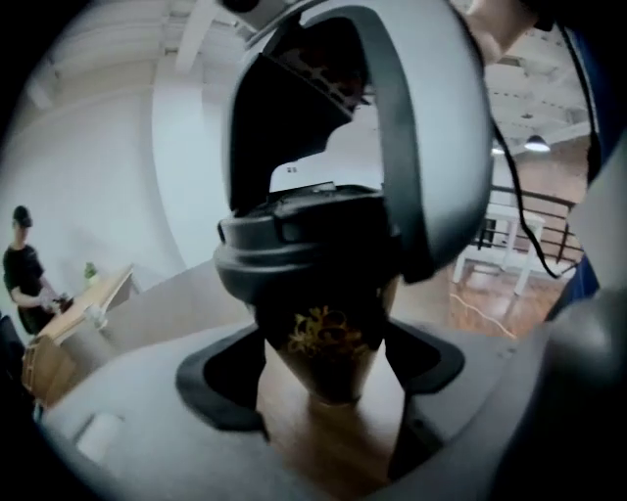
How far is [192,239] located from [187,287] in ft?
3.829

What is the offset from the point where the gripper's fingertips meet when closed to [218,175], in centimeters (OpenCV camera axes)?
(-113.2, -88.5, 129.6)

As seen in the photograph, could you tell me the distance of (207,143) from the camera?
119.6cm

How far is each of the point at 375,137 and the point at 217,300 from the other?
5.897 m

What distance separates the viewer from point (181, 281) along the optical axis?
0.412 metres

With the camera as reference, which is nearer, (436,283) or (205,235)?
(436,283)

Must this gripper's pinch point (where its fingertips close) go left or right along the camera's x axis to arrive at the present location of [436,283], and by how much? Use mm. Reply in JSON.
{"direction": "right", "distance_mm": 244}

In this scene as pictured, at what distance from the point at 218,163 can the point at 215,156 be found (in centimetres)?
10.2

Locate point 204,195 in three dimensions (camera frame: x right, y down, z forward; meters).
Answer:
(-1.115, -0.524, 1.202)

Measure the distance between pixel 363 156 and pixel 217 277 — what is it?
458.3cm

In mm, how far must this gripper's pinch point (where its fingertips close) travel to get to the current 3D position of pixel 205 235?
1654

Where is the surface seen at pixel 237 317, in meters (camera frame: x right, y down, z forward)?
(-0.159, 0.140, 0.258)

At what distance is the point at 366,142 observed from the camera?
373.6cm

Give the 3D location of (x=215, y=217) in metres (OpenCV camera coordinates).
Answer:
(-1.060, -0.316, 1.338)

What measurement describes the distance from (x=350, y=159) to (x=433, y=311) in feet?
12.700

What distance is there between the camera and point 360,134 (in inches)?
136.09

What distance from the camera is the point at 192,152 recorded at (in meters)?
0.996

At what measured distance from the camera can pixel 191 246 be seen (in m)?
1.190

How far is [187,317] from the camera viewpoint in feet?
0.835

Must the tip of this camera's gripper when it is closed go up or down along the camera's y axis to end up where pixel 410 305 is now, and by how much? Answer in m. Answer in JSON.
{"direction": "down", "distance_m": 0.050}

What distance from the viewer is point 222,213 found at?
1528mm

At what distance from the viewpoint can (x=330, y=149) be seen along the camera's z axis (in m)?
2.732

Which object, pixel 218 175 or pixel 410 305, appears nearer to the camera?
pixel 410 305

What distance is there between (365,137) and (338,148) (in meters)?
1.664
